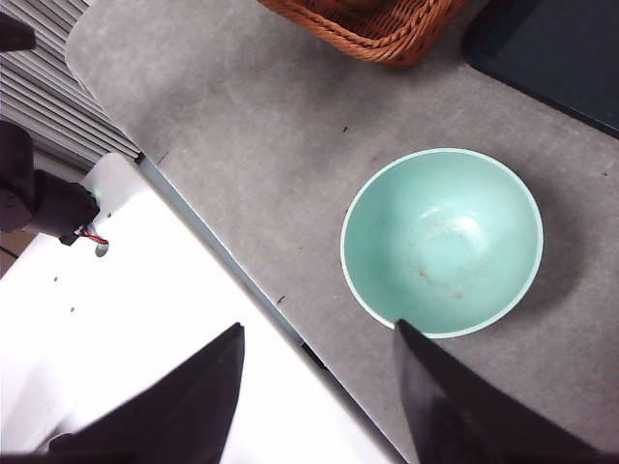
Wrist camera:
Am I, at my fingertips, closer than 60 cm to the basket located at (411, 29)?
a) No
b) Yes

b

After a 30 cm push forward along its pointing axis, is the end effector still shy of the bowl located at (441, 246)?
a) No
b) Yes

a

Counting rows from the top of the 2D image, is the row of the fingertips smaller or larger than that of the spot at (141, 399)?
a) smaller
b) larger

a

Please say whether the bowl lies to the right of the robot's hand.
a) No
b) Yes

b

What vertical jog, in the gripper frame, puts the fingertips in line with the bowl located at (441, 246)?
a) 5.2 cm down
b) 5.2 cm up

a

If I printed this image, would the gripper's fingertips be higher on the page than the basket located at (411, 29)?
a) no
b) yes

a

